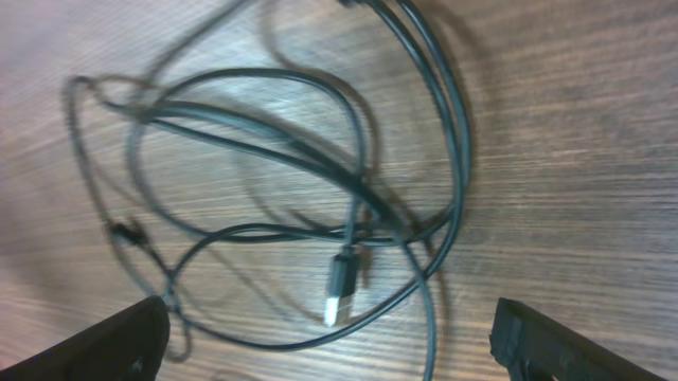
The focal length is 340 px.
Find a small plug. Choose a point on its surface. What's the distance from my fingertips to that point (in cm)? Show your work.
Where the fingertips would meet: pixel (335, 315), depth ≈ 9.5 cm
Small plug: pixel (344, 260), depth ≈ 13.7 cm
Ahead = object depth - fingertip depth = 13.7 - 9.5 = 4.2 cm
Right of the fingertips ≈ 0.4 cm
Down from the fingertips ≈ -0.6 cm
Straight-line distance = sqrt(ahead^2 + right^2 + down^2) = sqrt(4.2^2 + 0.4^2 + (-0.6)^2) = 4.3 cm
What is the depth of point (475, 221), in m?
0.122
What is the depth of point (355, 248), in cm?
14.8
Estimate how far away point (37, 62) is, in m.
0.212
